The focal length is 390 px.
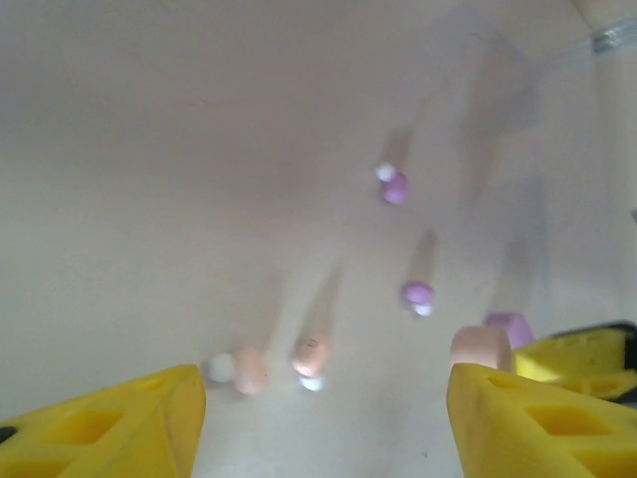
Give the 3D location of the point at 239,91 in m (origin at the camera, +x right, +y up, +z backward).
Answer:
(-0.040, 0.074, -0.196)

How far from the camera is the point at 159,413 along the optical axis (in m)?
0.071

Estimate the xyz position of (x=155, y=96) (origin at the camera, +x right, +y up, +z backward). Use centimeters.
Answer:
(-7.1, 6.1, -16.8)

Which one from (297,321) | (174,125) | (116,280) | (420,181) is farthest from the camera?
(420,181)

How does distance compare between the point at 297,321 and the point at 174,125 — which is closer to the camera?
the point at 174,125

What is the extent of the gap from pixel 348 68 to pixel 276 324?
6.63 inches

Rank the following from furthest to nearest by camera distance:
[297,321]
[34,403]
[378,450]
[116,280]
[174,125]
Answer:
1. [378,450]
2. [297,321]
3. [174,125]
4. [116,280]
5. [34,403]

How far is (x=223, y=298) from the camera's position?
179 mm

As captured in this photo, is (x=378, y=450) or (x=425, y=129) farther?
(x=425, y=129)

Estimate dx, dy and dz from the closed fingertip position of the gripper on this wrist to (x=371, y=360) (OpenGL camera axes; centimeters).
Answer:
(3.1, -4.0, -14.6)

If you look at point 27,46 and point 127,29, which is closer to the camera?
point 27,46

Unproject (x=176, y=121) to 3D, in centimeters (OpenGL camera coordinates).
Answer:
(-6.3, 5.2, -17.3)

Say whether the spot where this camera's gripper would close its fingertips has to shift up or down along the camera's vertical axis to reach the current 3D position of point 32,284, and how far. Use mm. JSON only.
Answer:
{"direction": "up", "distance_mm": 19}

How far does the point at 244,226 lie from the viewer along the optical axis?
0.190 metres

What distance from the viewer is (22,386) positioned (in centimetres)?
12.8

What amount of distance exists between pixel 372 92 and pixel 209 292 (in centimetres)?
17.7

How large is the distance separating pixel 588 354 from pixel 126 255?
21.6cm

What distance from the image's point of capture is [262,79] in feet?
0.677

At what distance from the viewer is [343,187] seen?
0.239m

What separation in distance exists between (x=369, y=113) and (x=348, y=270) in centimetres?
10.9

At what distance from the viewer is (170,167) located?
16.9 cm

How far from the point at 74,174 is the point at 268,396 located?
128 mm

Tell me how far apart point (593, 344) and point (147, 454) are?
0.207 metres

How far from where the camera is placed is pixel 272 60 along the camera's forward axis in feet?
0.697

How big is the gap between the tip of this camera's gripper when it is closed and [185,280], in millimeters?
97

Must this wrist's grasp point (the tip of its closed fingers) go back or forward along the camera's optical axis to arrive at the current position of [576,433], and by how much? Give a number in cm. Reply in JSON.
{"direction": "back", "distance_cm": 2.4}

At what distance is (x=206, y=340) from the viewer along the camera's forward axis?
0.172 metres
